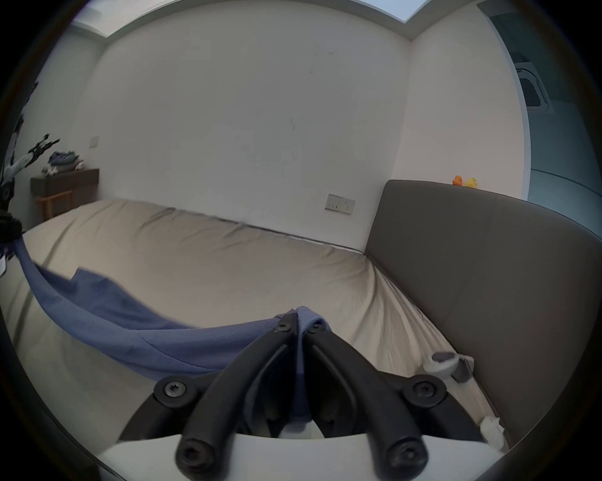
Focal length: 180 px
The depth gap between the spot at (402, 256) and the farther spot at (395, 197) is 5 in.
